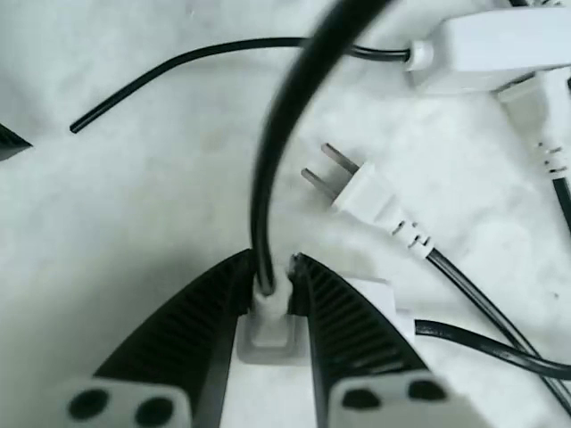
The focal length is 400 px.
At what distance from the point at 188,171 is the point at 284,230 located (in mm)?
41

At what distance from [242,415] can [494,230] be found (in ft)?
0.365

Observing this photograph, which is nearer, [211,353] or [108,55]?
[211,353]

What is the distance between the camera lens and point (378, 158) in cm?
15.3

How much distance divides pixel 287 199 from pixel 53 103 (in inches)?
3.72

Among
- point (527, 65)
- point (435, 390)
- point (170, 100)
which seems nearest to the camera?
point (435, 390)

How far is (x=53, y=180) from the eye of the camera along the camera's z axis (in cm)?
14.5

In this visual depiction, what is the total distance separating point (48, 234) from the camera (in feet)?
0.464

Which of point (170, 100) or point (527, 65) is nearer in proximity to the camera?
point (527, 65)

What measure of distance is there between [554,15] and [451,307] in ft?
0.345

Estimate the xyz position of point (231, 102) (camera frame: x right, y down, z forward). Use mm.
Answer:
(-24, -43, 154)

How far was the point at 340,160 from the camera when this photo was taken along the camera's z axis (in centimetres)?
15.0

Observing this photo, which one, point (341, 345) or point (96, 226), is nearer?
point (341, 345)

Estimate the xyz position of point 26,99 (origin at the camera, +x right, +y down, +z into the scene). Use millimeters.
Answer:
(-100, -43, 150)

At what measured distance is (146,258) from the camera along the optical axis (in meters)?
0.142

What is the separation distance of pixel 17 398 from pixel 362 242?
0.127 m

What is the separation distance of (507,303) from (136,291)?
0.432 feet

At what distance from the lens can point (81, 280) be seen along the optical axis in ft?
0.456

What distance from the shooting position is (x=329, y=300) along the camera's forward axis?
0.111 m

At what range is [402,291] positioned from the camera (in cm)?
14.4

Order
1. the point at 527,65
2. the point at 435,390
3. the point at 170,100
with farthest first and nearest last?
the point at 170,100, the point at 527,65, the point at 435,390

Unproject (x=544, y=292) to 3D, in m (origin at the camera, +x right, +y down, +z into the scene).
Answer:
(0.091, 0.029, 0.147)

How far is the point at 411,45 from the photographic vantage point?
14.1 centimetres
